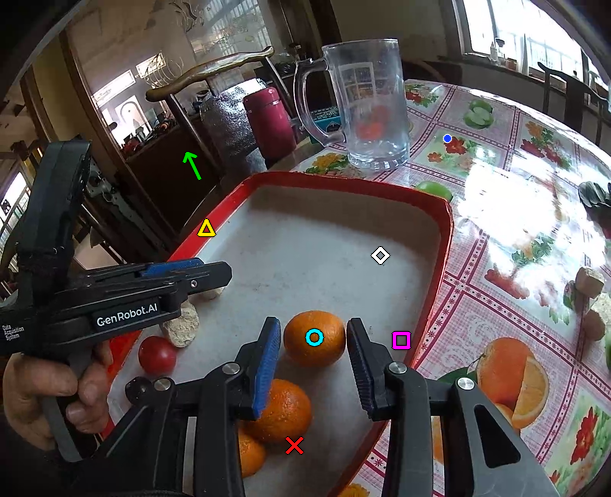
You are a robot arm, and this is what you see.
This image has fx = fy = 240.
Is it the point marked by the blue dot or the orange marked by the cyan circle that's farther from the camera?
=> the point marked by the blue dot
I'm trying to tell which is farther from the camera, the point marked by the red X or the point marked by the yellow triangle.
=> the point marked by the yellow triangle
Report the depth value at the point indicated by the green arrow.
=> 0.863 m
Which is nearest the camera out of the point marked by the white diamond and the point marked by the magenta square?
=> the point marked by the magenta square
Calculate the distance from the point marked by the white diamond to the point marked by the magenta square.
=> 0.067 m
